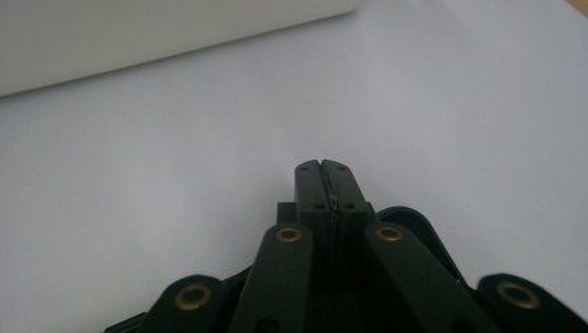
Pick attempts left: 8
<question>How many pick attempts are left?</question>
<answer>8 attempts</answer>
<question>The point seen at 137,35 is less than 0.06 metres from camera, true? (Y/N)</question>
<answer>N</answer>
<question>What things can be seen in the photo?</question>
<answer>A dark gripper and part of a pale, straight-edged object</answer>
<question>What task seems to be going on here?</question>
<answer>No clear task; the gripper looks closed and empty</answer>
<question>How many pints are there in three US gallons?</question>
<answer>There are 24 pints in three US gallons.</answer>
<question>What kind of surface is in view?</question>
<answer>It is a plain, smooth white surface.</answer>
